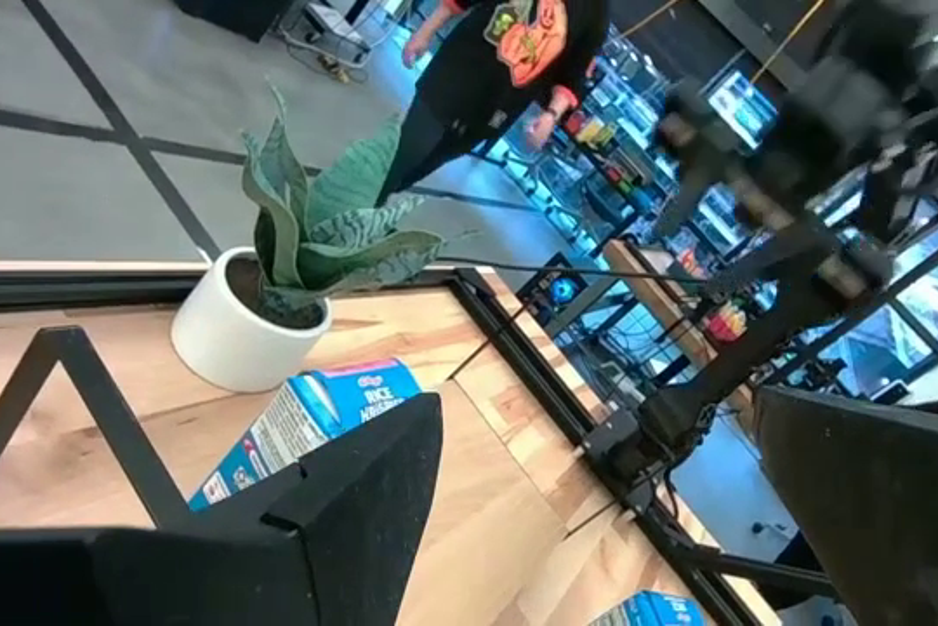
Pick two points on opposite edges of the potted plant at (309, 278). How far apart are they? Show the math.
Real size: about 21.7 cm
Edges: (267, 388), (363, 140)
Apparent size = sqrt((363 - 267)^2 + (388 - 140)^2) = 266 px
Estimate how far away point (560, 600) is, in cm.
55.1
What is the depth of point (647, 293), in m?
2.098
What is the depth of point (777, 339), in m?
0.653
